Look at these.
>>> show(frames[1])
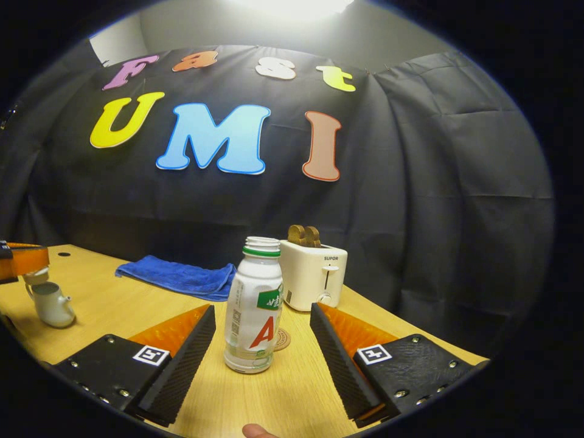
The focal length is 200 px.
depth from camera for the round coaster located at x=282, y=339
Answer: 27.6 cm
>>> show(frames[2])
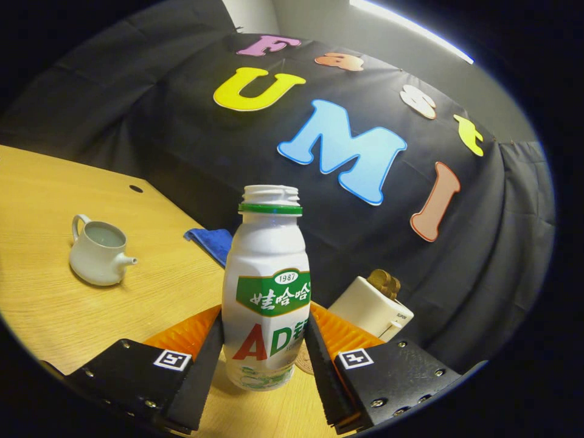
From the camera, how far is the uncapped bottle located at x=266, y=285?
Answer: 9.1 cm
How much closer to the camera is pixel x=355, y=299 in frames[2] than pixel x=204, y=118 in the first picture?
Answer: 11.0 cm
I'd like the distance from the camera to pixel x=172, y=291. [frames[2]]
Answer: 25.0 cm
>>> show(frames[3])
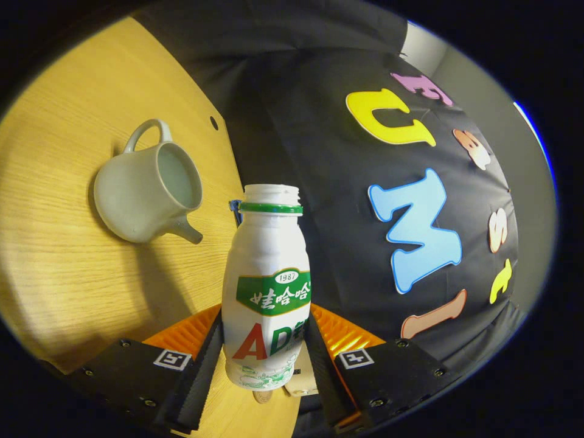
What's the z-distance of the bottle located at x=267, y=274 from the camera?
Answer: 9.3 cm
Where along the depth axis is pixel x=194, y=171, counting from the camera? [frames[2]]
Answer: 58.0 cm
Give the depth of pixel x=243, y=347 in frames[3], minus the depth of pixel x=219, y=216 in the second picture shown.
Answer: -48.1 cm
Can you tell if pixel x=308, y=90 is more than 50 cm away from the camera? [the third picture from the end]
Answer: yes
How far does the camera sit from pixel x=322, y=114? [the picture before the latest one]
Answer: 54.6 cm
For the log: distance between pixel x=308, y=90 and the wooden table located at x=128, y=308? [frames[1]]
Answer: 99.7 cm
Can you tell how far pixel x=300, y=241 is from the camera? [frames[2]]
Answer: 11.0 cm
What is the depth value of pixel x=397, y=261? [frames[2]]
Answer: 54.1 cm
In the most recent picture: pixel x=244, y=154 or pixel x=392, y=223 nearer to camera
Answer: pixel x=392, y=223
